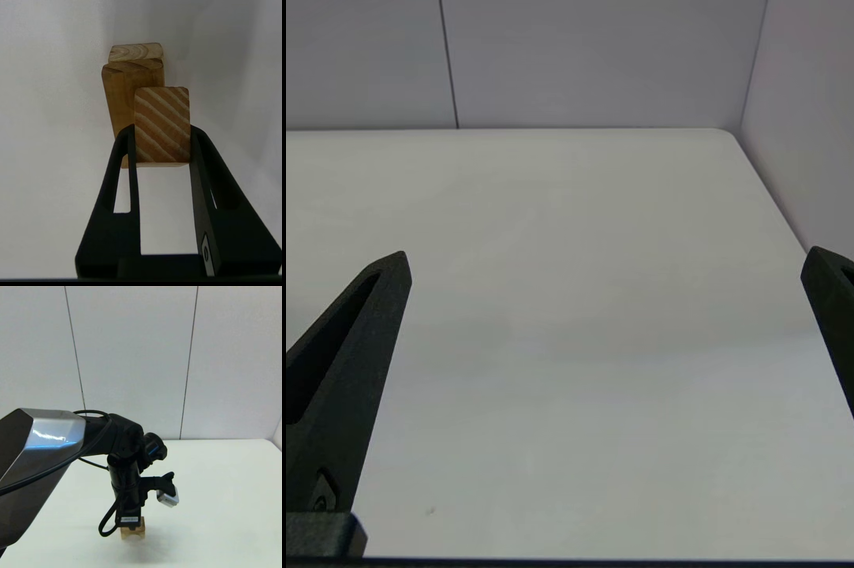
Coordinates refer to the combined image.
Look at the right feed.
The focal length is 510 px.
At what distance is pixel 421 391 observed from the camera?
0.334 m

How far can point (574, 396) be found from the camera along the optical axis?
332 millimetres

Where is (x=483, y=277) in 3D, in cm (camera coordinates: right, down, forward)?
(-7.4, -0.5, 43.2)

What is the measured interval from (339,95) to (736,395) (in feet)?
1.952

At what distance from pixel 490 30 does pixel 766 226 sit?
385 millimetres

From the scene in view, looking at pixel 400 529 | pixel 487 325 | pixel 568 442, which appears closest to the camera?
pixel 400 529

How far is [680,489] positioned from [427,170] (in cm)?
45.4

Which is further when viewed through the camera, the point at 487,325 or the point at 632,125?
the point at 632,125

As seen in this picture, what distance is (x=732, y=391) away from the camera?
33.4 centimetres

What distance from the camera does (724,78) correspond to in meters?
0.634

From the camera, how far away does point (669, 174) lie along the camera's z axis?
1.889 ft

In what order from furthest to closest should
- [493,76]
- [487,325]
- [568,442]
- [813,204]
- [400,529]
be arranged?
1. [493,76]
2. [813,204]
3. [487,325]
4. [568,442]
5. [400,529]

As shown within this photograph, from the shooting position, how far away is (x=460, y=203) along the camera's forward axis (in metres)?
0.530

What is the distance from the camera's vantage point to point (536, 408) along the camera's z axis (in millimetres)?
324

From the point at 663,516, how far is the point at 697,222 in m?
0.302

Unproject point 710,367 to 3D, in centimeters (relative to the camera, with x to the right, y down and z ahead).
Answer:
(9.6, 5.8, 35.0)

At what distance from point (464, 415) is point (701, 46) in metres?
0.518

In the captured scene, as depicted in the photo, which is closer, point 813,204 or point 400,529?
point 400,529

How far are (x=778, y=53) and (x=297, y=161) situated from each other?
563 millimetres

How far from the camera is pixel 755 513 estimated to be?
0.887 feet

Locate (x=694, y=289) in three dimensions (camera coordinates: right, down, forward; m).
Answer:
(0.101, 0.004, 0.418)

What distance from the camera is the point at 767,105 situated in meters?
0.573

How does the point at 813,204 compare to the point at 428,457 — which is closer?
the point at 428,457
